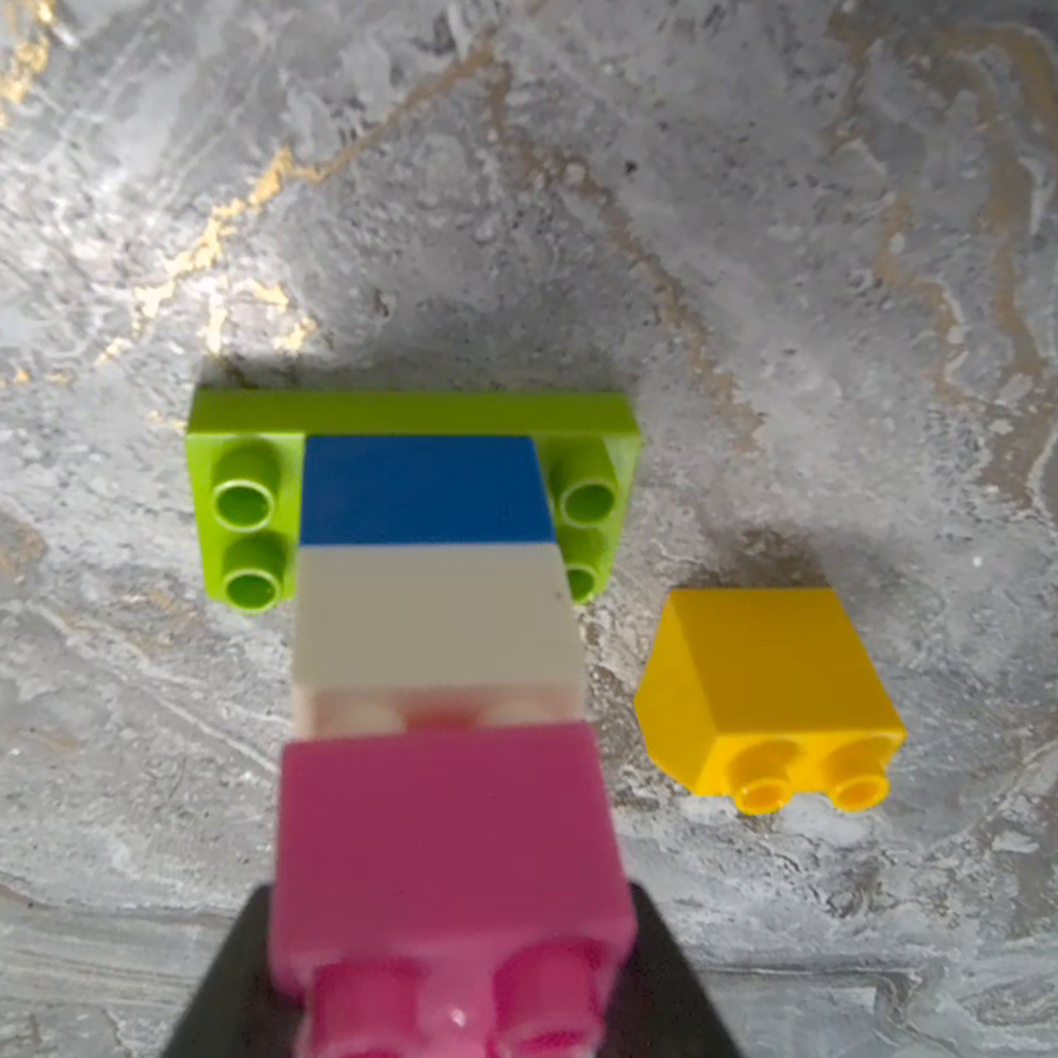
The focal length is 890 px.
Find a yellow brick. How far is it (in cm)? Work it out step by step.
Position in the image: (763, 704)
Edges: (768, 590), (771, 810)
Size in pixels = sqrt((771 - 768)^2 + (810 - 590)^2) = 220 px
Real size: about 3.5 cm
Depth = focal length * real size / size in pixels = 890 * 3.5 / 220 = 14.2 cm
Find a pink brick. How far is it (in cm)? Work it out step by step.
Position in the image: (455, 914)
Edges: (268, 944), (632, 913)
Size in pixels = sqrt((632 - 268)^2 + (944 - 913)^2) = 365 px
Real size: about 3.2 cm
Depth = focal length * real size / size in pixels = 890 * 3.2 / 365 = 7.8 cm
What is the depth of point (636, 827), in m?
0.211
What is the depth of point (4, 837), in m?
0.188
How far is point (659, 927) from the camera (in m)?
0.085
